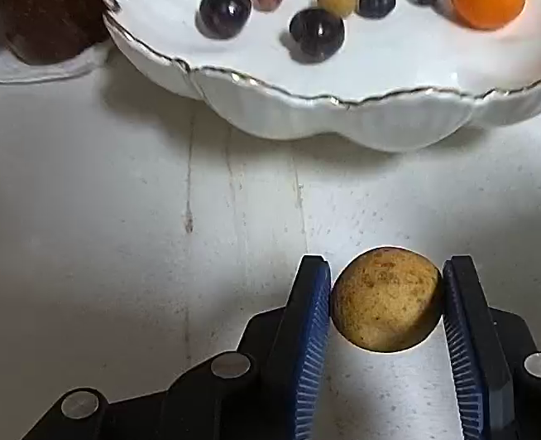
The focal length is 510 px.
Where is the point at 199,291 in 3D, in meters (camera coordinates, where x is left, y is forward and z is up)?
(0.028, 0.199, -0.028)

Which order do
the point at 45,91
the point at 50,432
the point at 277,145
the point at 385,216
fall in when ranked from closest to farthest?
the point at 50,432
the point at 385,216
the point at 277,145
the point at 45,91

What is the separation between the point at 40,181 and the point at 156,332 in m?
0.105

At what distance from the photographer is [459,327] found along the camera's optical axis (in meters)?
0.092

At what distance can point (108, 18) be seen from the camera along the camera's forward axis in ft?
0.608

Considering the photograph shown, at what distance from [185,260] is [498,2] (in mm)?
210

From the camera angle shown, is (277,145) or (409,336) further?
(277,145)

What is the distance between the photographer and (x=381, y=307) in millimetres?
110

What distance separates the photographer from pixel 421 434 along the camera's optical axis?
0.521 feet

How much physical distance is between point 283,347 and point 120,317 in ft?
0.405

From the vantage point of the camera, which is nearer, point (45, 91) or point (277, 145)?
point (277, 145)

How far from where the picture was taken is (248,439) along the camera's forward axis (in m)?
0.076

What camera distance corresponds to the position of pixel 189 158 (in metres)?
0.238

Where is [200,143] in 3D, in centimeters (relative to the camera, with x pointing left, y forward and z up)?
(3.4, 24.2, 3.6)

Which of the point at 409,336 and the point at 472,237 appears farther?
the point at 472,237

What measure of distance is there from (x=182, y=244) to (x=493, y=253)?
128 millimetres

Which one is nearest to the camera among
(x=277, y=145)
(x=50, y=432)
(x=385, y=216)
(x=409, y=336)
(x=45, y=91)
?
(x=50, y=432)

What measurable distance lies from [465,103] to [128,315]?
14.9cm

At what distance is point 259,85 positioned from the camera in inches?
6.21

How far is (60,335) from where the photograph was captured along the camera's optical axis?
193 millimetres

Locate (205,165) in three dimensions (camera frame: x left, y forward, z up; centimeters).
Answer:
(3.0, 23.4, 2.4)

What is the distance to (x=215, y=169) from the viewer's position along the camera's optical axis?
232 mm

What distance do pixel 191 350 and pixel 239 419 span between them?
111 mm
